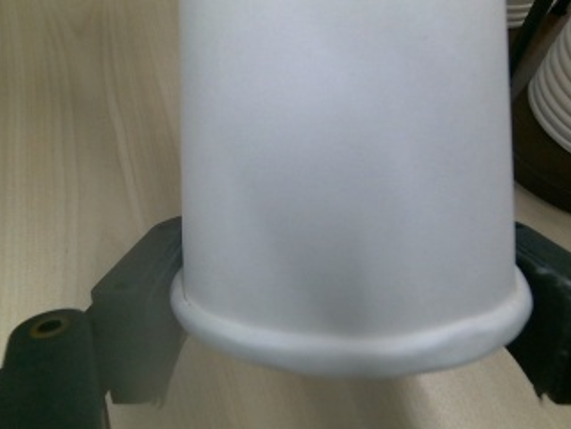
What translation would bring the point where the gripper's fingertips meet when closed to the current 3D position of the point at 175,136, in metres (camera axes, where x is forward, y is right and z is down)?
(0.078, -0.066, -0.044)

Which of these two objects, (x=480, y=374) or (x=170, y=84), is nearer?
(x=480, y=374)

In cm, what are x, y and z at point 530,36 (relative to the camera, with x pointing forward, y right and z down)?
(15.8, 10.4, -7.5)

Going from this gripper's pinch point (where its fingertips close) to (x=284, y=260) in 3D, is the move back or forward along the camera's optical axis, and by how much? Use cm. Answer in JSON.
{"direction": "back", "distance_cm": 5.4}

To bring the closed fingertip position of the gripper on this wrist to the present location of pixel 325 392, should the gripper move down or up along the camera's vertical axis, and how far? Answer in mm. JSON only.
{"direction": "down", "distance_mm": 54}

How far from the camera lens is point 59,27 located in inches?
9.33

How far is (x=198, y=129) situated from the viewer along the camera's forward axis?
6.2 centimetres

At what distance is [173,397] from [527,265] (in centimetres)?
11.6

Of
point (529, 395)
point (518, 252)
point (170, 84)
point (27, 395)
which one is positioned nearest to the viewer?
point (27, 395)

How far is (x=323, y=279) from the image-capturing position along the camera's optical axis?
0.057 m

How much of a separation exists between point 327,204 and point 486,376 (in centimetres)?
11.2

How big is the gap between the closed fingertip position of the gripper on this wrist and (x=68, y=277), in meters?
0.109

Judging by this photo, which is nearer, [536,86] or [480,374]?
[480,374]

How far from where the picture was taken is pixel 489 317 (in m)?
0.060

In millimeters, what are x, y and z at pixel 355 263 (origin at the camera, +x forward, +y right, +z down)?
(56, 10, 7)

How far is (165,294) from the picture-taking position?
7.2 cm

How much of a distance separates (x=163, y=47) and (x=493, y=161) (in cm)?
21.3

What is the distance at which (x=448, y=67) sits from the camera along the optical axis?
5.4 centimetres

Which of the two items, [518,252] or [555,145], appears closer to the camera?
[518,252]

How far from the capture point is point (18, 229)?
16.8cm

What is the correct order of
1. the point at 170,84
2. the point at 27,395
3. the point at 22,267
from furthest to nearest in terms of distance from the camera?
the point at 170,84
the point at 22,267
the point at 27,395

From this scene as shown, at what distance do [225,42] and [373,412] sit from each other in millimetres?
120

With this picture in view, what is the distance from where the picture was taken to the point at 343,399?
0.422 feet

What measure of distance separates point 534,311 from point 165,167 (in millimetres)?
155

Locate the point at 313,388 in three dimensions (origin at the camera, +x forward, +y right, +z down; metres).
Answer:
(0.131, 0.009, 0.059)

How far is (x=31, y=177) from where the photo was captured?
18.1 centimetres
